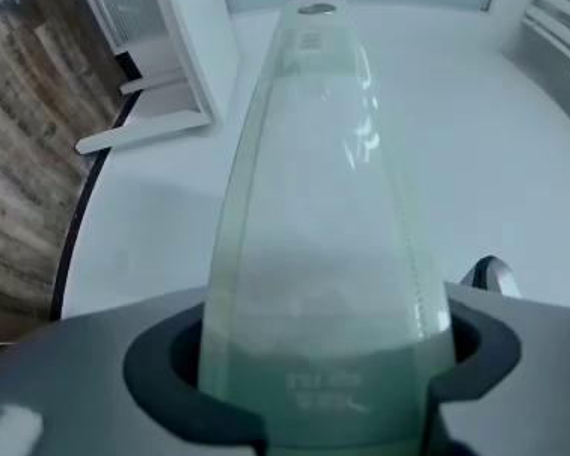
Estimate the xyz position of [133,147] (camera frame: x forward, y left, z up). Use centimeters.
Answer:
(88.5, 67.0, 31.0)

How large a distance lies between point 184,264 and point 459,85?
1408 mm

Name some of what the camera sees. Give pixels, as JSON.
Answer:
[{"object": "panel", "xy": [318, 165]}]

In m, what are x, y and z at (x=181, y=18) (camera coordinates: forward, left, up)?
(0.418, 0.299, 0.506)

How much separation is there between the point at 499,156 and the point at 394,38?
2.979ft

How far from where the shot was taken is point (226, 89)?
0.790 m

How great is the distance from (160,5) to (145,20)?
26.07 inches

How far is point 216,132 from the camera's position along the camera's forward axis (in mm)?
851

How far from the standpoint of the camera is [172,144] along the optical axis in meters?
0.858

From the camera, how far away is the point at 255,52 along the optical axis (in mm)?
1001

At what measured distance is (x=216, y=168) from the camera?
0.787 m

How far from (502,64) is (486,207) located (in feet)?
4.042

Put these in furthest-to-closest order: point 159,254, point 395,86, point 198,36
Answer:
point 395,86 → point 159,254 → point 198,36

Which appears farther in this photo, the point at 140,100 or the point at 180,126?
the point at 140,100

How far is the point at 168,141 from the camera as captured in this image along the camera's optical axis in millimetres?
867

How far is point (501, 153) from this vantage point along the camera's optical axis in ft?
2.014

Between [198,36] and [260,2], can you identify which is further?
[260,2]

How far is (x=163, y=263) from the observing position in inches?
27.28
